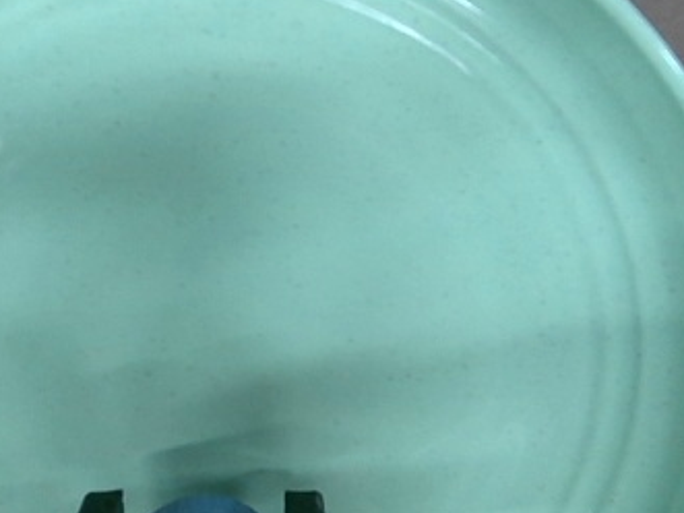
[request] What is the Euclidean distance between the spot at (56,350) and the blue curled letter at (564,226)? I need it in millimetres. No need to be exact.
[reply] I can't find the blue curled letter in this picture.
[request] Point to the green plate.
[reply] (207,114)
